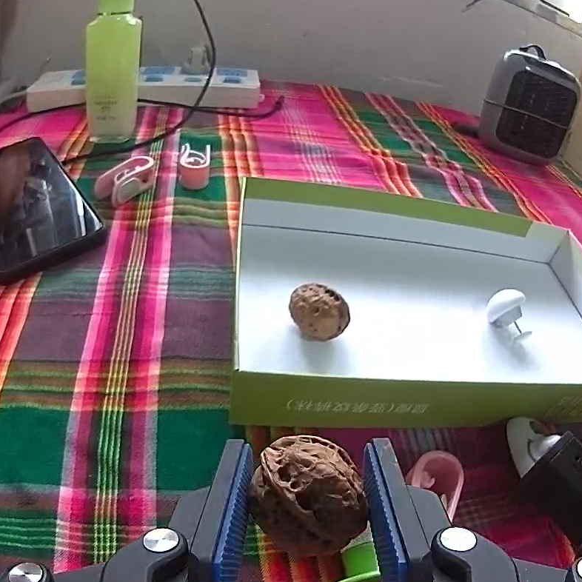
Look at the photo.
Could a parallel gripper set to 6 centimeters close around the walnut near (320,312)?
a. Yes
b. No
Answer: a
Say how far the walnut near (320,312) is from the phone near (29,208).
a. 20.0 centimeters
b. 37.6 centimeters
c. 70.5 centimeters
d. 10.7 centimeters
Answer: a
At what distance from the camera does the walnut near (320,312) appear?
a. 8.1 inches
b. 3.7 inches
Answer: a
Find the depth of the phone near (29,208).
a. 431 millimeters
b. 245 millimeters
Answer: b
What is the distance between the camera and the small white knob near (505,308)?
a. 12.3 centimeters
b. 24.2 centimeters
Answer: b
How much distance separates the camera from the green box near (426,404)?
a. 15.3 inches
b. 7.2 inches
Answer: b
